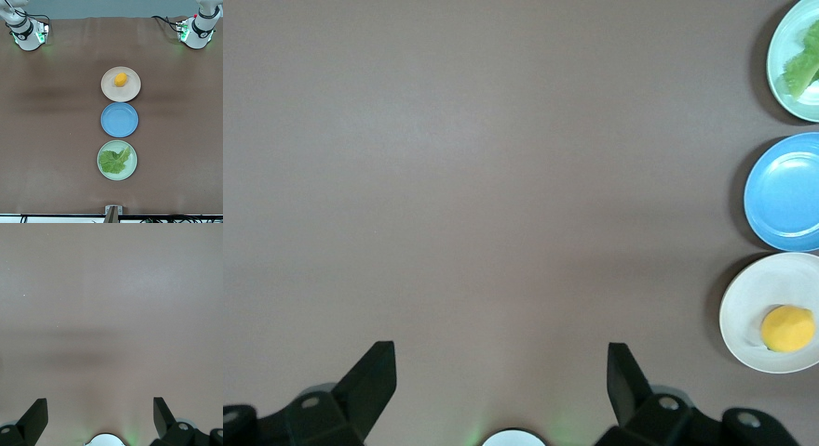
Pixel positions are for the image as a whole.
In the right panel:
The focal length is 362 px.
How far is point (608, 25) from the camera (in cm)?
57.3
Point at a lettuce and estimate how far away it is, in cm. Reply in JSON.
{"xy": [802, 64], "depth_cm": 56.0}
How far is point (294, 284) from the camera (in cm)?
67.1
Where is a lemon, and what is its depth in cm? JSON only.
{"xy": [786, 328], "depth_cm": 60.6}
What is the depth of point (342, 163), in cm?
62.7
